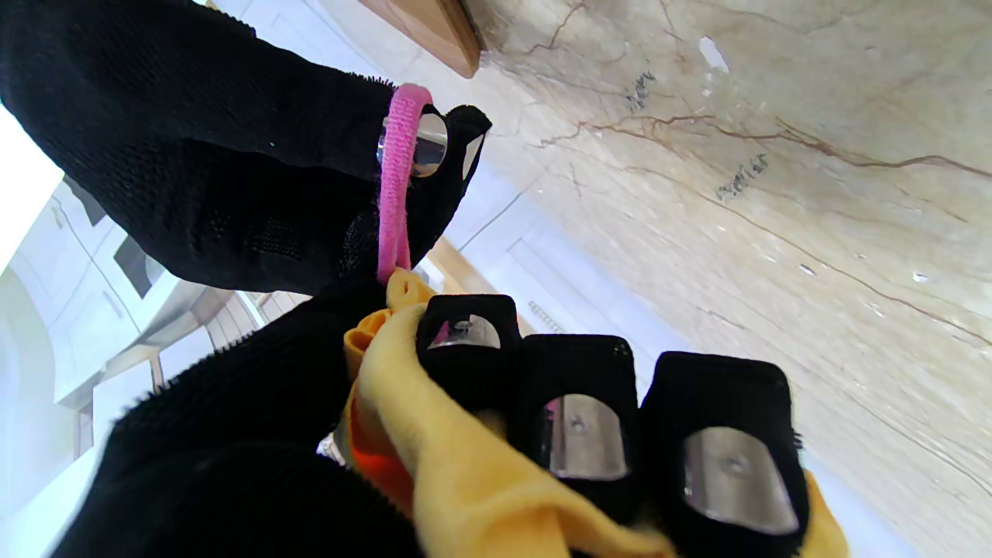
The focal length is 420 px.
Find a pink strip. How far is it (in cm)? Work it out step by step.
Position in the image: (411, 95)
Edge pixels: (388, 279), (412, 84)
Span in the image = √((412 − 388)² + (279 − 84)²) = 196 px
Real span ≈ 4.7 cm
Depth = focal length × real span / span in the image = 420 × 4.7 / 196 = 10.1 cm
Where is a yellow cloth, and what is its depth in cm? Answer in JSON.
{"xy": [490, 508], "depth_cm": 5.4}
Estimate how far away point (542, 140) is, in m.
0.333
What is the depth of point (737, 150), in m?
0.154
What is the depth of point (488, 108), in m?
0.383
